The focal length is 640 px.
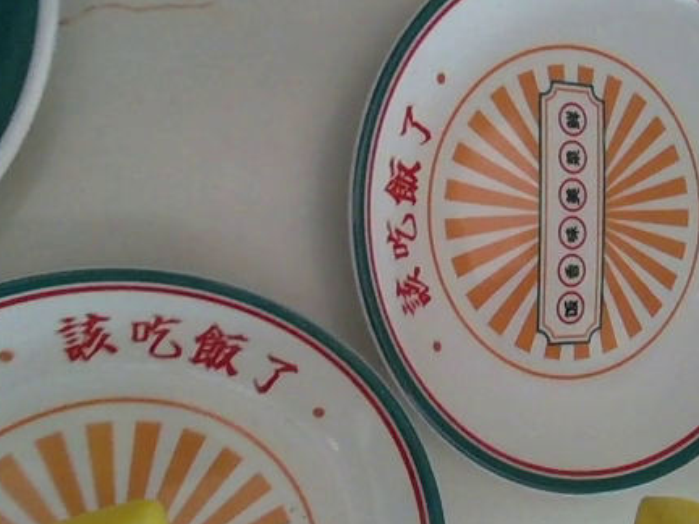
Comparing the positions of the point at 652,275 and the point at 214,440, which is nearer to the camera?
the point at 214,440

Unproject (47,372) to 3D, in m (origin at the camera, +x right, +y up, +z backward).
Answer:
(-0.075, -0.028, -0.162)

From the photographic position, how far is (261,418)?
18.0cm

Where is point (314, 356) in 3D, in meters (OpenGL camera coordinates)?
(-0.009, -0.026, -0.176)

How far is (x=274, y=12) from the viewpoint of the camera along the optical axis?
0.188 m

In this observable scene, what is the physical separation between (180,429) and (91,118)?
0.086 metres

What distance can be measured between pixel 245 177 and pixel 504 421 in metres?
0.114

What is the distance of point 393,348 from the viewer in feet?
0.598

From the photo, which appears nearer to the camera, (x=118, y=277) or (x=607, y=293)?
(x=118, y=277)

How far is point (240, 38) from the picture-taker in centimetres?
18.5

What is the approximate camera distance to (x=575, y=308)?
217 mm

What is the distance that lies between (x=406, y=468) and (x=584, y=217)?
10.6 centimetres

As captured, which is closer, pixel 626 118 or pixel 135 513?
pixel 135 513

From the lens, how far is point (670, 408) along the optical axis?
226 mm

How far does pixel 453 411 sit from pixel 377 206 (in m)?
0.068

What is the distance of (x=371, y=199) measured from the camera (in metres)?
0.184

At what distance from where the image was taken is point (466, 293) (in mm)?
205

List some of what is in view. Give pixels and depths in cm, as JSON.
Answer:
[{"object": "countertop", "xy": [198, 135], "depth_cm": 18.1}]
